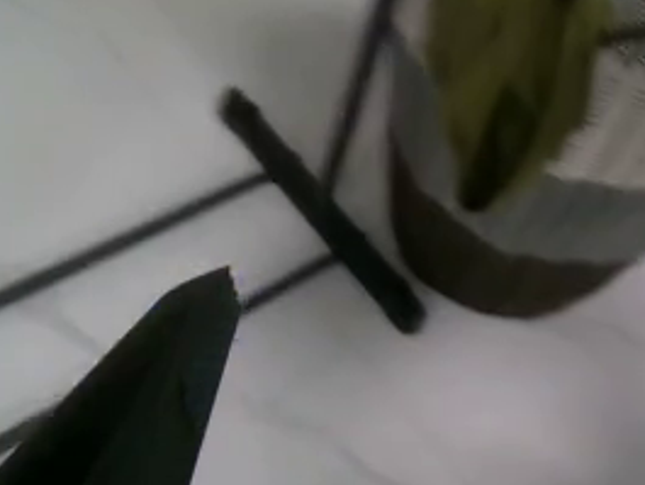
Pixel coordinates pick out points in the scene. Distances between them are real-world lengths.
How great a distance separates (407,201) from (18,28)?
563 millimetres

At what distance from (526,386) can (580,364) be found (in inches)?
3.64

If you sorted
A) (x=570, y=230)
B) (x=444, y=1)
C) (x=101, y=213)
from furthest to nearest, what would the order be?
(x=101, y=213) → (x=570, y=230) → (x=444, y=1)

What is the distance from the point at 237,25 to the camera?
122.8 cm

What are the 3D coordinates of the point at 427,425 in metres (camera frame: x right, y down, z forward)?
(0.128, 0.223, 0.946)

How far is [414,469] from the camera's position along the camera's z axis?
0.915m

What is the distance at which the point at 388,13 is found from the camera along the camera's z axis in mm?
768

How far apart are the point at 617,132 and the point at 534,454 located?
44.2 centimetres

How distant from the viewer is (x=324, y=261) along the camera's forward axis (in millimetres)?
1034

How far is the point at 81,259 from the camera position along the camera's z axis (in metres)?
0.980

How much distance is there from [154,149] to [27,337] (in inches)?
11.46

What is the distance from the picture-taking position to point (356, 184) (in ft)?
3.604

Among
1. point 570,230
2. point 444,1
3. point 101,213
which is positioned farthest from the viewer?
point 101,213

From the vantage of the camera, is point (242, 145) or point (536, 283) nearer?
point (536, 283)

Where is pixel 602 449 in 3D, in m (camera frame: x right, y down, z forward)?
(0.364, 0.270, 0.969)

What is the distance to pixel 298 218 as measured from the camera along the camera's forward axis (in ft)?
3.488

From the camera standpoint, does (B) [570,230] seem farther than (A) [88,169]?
No

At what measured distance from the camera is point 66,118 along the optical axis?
1.083 metres

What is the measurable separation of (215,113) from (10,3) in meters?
0.296

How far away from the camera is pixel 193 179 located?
1069mm

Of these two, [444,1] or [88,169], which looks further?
[88,169]

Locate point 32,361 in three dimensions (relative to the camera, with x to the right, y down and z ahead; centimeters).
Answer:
(-30.3, 13.1, 91.2)

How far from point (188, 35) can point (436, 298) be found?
1.692 feet
